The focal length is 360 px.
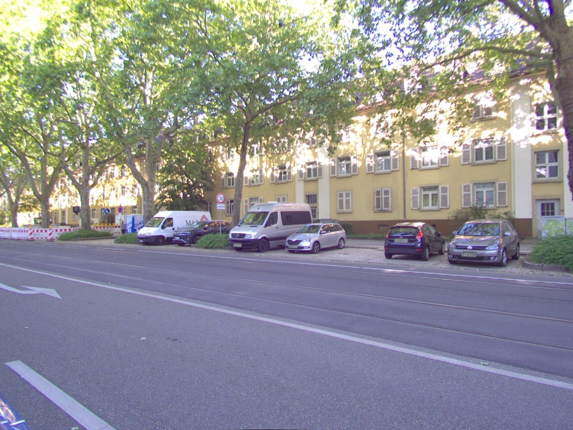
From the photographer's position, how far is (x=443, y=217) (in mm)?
25851

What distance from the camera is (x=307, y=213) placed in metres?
21.7

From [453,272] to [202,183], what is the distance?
31.5 meters

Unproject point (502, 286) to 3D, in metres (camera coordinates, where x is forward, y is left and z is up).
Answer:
(7.89, -4.65, -1.50)

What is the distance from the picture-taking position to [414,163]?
27034 mm

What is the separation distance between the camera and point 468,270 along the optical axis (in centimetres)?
1149

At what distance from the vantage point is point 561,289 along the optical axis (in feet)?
24.8

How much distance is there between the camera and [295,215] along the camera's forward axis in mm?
20896

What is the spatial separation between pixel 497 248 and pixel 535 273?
1345 mm

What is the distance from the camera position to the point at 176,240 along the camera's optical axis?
73.8ft

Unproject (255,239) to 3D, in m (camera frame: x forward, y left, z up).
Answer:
(17.99, 1.59, -1.21)

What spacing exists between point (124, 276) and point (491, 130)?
24165 millimetres

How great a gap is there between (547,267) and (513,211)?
13.7 meters

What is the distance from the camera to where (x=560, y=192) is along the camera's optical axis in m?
21.9

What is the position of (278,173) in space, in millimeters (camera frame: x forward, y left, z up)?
(35076, 820, 3938)

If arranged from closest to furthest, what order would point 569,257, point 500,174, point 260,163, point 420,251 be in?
point 569,257
point 420,251
point 500,174
point 260,163

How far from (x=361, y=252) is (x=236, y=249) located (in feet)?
21.5

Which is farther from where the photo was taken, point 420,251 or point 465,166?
point 465,166

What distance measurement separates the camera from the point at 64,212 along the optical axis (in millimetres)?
62478

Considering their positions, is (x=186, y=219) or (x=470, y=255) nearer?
(x=470, y=255)

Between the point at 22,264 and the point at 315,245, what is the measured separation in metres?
12.1

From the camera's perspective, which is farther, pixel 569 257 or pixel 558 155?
pixel 558 155

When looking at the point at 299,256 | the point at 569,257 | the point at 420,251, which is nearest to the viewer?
the point at 569,257
